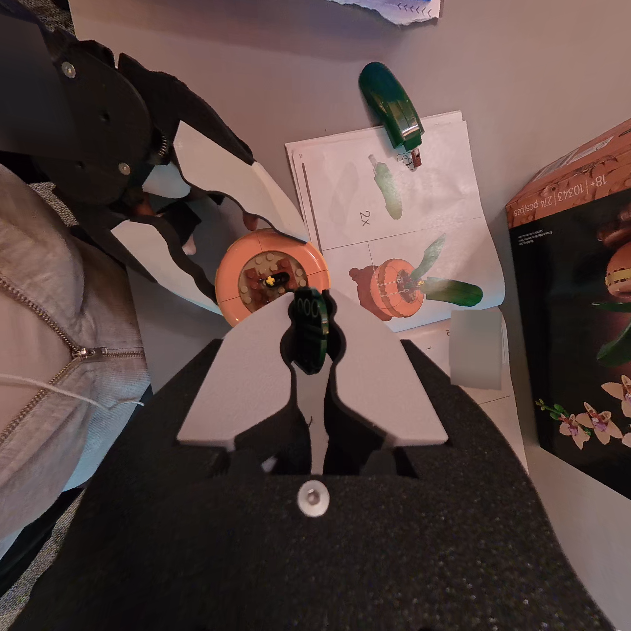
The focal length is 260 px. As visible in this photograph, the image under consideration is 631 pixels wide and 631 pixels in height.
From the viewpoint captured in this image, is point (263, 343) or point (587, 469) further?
point (587, 469)

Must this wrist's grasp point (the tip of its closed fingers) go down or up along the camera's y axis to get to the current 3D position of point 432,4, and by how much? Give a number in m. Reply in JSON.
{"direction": "up", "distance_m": 0.281}

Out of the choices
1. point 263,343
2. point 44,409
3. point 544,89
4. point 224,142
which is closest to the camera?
point 263,343

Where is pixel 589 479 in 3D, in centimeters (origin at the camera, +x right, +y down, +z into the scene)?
(30.7, 18.3, 29.6)

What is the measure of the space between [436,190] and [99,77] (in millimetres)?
261

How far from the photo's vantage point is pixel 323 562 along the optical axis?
0.137 ft

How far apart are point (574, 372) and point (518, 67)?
0.299 metres

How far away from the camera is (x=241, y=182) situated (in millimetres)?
153

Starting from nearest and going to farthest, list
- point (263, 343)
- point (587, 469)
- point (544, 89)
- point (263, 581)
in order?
point (263, 581) < point (263, 343) < point (587, 469) < point (544, 89)

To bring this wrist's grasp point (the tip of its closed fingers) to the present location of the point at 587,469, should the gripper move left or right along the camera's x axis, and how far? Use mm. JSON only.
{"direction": "right", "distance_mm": 246}

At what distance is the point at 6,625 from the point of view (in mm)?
910

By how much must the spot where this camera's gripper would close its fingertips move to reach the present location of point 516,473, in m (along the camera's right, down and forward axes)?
(0.045, 0.044, -0.086)

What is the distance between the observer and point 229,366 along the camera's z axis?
0.271 feet

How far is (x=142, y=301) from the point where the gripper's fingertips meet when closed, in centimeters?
18.6

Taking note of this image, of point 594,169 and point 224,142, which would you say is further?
point 594,169

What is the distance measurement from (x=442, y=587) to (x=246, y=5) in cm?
38.3

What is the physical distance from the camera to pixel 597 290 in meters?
0.203

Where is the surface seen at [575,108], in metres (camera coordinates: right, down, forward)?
(0.266, -0.211, 0.271)

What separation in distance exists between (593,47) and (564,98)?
5.8 cm

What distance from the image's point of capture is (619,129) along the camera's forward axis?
19.8cm

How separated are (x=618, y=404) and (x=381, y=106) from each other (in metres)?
0.314

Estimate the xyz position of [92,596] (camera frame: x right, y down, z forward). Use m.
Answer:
(-0.032, 0.041, 0.038)

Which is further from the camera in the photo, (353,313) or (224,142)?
(224,142)

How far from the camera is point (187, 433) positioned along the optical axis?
6.4cm

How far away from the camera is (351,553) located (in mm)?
43

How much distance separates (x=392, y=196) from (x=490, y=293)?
0.445 ft

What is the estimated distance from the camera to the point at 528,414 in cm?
28.5
